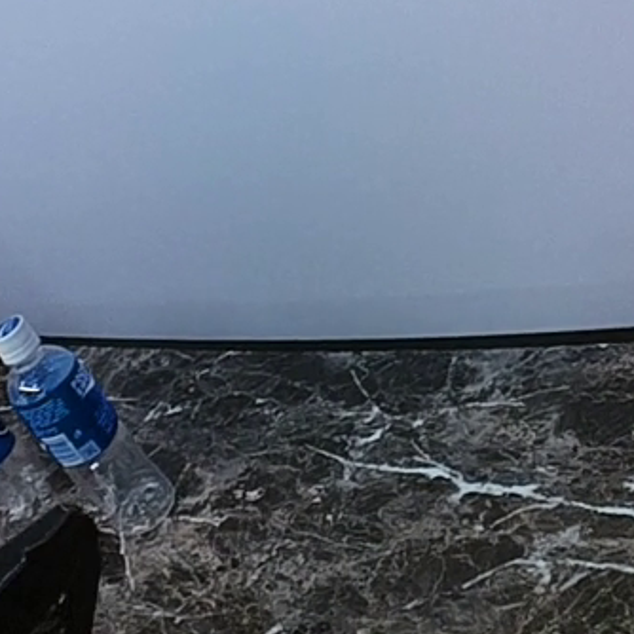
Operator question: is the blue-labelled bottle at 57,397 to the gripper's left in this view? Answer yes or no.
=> Yes.
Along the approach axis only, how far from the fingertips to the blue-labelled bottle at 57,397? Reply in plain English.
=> Ignoring sideways offset, the blue-labelled bottle at 57,397 is ahead of the fingertips along the gripper's axis by 253 millimeters.
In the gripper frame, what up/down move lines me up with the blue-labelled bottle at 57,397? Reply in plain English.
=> The up/down offset of the blue-labelled bottle at 57,397 from the tool axis, in the end effector's frame, is 198 millimeters down.
